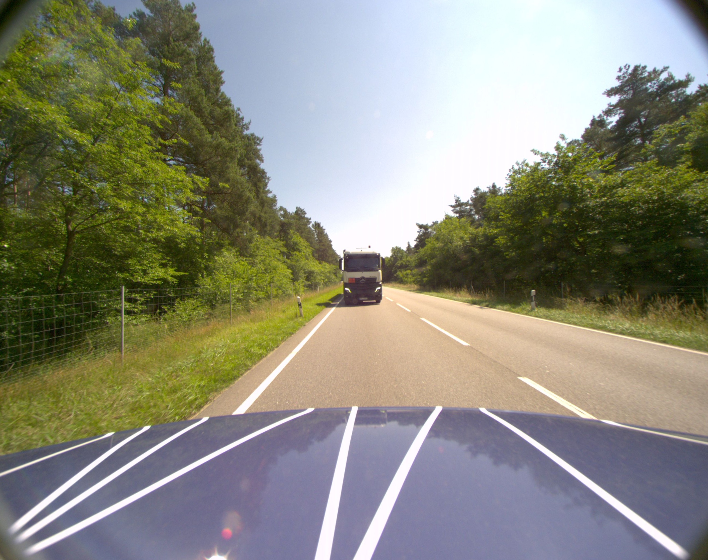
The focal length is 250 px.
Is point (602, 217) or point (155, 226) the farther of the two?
point (602, 217)

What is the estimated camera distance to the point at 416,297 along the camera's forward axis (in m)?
22.4

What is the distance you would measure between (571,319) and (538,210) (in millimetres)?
8367

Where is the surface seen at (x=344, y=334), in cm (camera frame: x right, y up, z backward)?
(-36, -161, -774)

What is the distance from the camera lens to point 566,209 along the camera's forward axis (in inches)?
568

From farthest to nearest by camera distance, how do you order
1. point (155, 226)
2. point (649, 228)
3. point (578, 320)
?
point (649, 228), point (578, 320), point (155, 226)

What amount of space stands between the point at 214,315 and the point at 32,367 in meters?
6.29

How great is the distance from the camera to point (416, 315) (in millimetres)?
11342

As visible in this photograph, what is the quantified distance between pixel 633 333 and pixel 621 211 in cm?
947

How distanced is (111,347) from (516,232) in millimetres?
22634

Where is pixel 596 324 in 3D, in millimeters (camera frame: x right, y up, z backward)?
(7823, -1342, -8072)

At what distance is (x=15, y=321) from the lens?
6.01 meters

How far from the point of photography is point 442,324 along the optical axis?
8897mm

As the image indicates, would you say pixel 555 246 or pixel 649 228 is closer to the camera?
pixel 649 228

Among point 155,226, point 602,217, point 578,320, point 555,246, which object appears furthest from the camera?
point 555,246

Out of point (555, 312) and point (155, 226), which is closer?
point (155, 226)

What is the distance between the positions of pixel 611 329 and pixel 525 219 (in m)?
10.5

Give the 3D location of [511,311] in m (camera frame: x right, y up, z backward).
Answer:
(6.92, -1.28, -11.04)

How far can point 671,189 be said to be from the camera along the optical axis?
429 inches

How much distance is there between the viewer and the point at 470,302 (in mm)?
15459

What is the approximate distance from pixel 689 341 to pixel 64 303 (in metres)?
16.4

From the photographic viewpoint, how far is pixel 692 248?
967cm

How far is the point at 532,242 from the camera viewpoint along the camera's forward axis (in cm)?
1512
